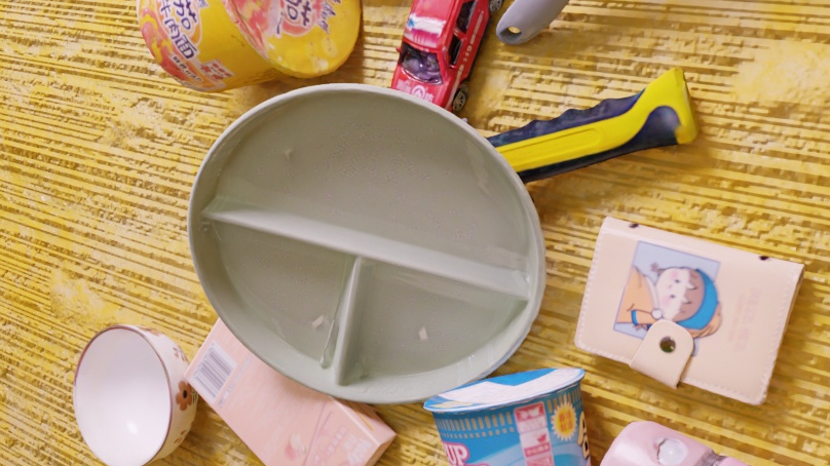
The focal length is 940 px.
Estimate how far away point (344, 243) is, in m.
0.586
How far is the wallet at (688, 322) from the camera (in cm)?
54.4
